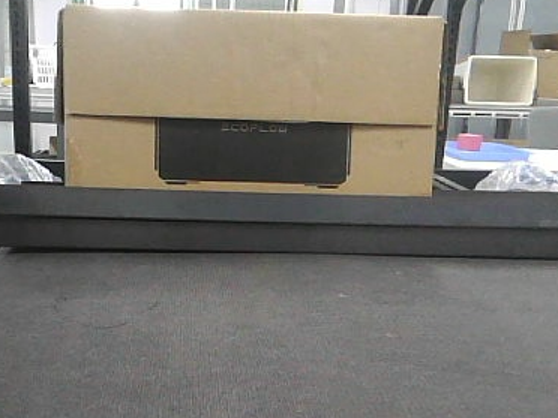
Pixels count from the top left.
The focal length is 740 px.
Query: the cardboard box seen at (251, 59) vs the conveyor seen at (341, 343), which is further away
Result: The cardboard box is further away.
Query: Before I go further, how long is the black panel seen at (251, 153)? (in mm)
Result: That's around 235 mm.
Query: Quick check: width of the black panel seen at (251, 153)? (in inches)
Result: The black panel seen at (251, 153): about 2.9 in.
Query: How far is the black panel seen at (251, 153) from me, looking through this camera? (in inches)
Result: I'd say 34.6 in.
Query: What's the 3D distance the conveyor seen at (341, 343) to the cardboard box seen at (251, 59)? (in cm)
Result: About 39.2 cm apart.
